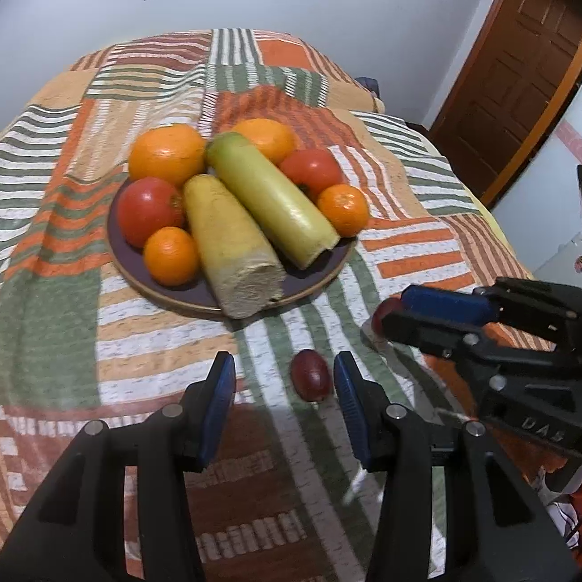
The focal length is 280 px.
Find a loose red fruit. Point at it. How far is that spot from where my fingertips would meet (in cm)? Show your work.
Where the fingertips would meet: at (285, 360), depth: about 13.1 cm
Loose red fruit: at (311, 375), depth: about 13.0 cm
Forward = object depth - fingertip depth = 13.0 - 13.1 = -0.1 cm
Right of the fingertips: about 1.2 cm
Down from the fingertips: about 0.8 cm
Total distance = sqrt(forward^2 + right^2 + down^2) = sqrt((-0.1)^2 + 1.2^2 + 0.8^2) = 1.4 cm
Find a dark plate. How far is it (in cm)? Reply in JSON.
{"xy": [124, 255], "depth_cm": 15.0}
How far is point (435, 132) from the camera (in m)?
1.671
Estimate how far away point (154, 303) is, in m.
0.152
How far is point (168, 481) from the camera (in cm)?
4.9
